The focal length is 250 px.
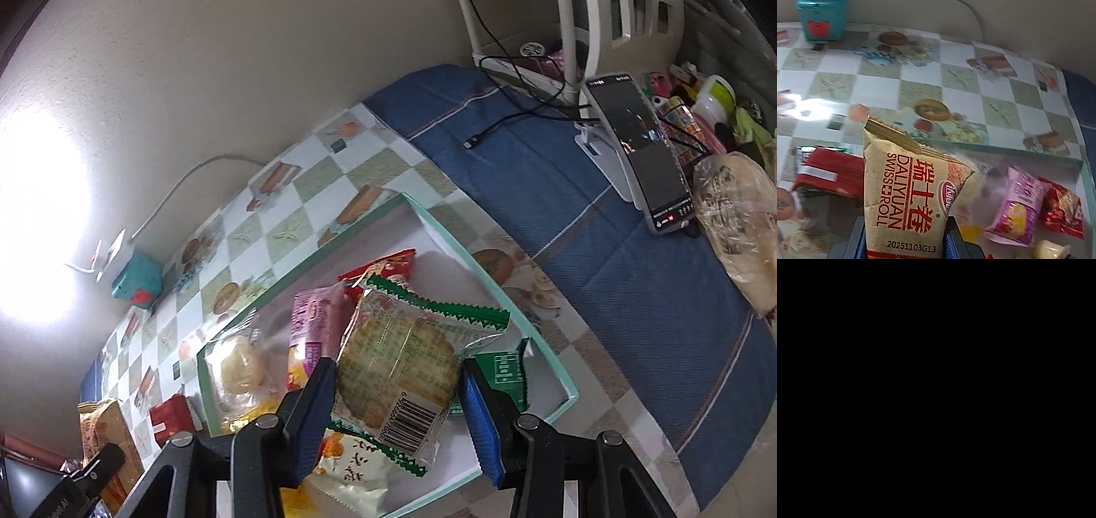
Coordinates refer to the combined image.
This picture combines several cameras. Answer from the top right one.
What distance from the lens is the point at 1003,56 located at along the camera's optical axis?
1.548 feet

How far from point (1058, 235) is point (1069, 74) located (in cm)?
41.4

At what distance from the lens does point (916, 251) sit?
0.306 feet

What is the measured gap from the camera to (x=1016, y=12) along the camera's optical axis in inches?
17.21

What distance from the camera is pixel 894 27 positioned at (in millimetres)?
451

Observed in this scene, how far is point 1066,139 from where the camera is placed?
1.316 ft

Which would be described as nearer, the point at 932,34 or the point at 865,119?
the point at 865,119

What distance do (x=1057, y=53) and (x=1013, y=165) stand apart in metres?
0.347

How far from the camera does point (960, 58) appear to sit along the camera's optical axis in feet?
1.450

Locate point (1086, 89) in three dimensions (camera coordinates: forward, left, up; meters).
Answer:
(0.533, -0.378, 0.111)

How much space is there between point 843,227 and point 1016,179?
212 mm

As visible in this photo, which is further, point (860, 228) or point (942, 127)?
point (942, 127)

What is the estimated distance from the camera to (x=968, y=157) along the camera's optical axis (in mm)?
272

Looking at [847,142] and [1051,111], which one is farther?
[1051,111]

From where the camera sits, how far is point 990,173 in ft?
1.042

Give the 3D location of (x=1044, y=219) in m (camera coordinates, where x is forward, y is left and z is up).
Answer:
(0.271, -0.138, -0.106)

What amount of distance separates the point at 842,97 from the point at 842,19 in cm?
15.4
